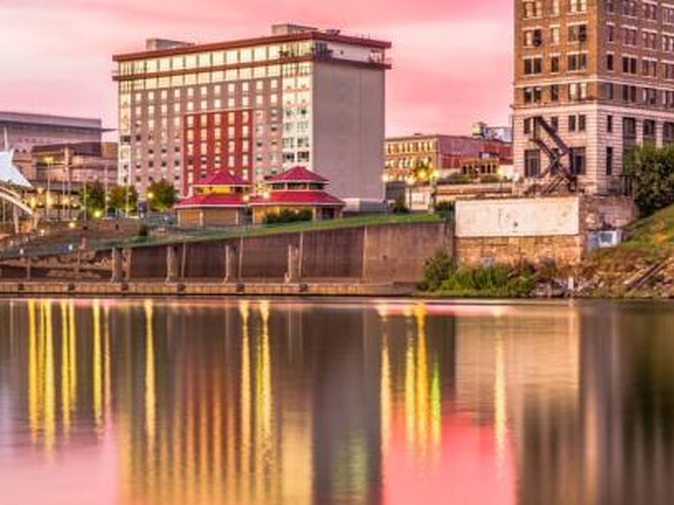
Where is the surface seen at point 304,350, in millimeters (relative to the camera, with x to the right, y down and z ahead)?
(-1130, 3568, 58436)

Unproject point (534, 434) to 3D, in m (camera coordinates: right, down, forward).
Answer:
(3.68, 3.41, 29.69)

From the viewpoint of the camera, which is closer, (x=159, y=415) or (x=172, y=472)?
(x=172, y=472)

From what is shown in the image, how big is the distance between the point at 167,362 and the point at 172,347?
29.8 feet

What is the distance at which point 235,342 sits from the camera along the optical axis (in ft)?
212

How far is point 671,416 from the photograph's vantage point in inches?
1267

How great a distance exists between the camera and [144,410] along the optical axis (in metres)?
35.6

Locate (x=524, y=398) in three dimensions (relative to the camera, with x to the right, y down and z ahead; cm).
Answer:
(439, 343, 3728)

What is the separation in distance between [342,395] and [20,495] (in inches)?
649

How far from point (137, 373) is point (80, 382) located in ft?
9.68

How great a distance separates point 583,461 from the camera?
2565cm

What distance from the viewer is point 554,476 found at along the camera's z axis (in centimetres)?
2401

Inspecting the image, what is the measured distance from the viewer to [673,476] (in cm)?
2353

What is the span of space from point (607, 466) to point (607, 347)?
33230mm

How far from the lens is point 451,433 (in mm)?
30235

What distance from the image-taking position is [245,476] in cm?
2444

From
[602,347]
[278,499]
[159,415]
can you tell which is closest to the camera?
[278,499]

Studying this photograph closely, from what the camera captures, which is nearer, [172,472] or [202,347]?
[172,472]

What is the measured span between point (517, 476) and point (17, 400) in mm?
17872

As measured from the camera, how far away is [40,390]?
137ft

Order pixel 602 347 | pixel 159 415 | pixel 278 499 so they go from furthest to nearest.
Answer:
pixel 602 347 > pixel 159 415 > pixel 278 499

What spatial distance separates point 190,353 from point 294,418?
23860 millimetres

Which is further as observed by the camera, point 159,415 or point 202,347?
point 202,347
